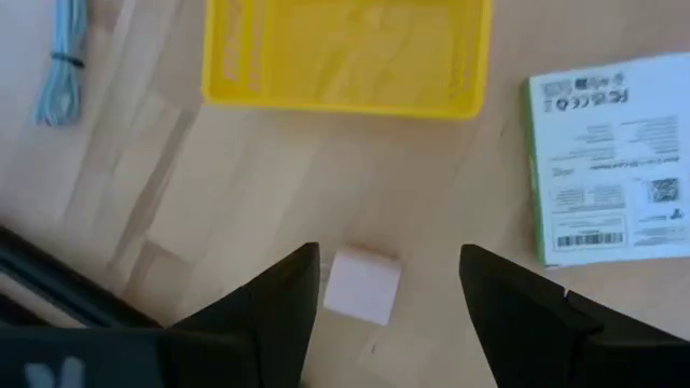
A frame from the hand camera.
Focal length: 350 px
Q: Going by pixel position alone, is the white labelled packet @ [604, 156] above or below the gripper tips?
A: Above
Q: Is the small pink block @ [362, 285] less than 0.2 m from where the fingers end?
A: Yes
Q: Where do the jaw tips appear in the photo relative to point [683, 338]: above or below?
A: Above
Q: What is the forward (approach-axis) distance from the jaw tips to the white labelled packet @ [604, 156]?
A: 10.7 cm
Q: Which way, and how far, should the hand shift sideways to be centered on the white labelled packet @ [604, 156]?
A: 14.3 cm right
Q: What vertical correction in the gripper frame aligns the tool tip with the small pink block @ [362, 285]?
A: 7.5 cm down
